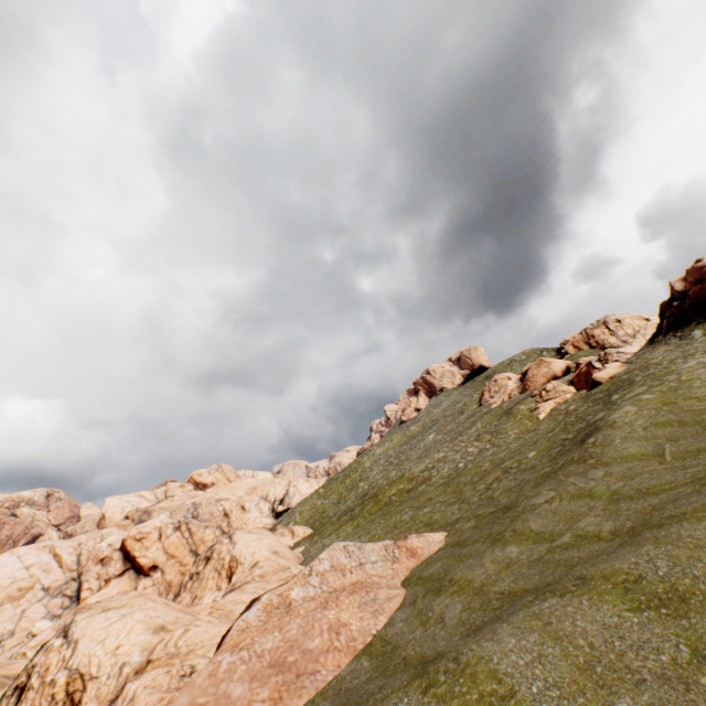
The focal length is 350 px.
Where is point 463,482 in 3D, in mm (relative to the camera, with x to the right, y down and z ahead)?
(10374, 12129, 33031)

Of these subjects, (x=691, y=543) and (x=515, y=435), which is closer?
(x=691, y=543)

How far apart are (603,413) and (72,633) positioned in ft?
115

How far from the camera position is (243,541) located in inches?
1384

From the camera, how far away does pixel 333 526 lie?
166ft

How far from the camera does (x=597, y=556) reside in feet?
27.0

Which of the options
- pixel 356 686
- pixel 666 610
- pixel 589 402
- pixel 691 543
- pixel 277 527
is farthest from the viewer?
pixel 277 527

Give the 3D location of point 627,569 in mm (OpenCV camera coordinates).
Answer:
(4999, 3953, 6438)

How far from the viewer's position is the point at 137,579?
64250mm

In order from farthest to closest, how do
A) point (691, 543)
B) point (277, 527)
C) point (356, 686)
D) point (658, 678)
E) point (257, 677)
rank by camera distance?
point (277, 527)
point (257, 677)
point (356, 686)
point (691, 543)
point (658, 678)

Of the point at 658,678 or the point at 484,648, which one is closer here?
the point at 658,678

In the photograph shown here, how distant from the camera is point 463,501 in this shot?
2723 centimetres

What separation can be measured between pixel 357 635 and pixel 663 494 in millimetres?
10174

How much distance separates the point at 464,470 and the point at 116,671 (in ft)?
113

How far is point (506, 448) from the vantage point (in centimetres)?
4091

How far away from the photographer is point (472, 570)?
39.0ft

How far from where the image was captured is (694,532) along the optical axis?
6.76m

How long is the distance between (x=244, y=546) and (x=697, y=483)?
115ft

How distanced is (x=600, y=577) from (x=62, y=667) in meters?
26.2

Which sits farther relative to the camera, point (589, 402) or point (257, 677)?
point (589, 402)

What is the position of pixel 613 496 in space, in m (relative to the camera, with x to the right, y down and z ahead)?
(9.05, 5.00, 12.25)

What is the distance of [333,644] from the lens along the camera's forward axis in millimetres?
10633

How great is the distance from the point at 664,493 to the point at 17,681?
1289 inches
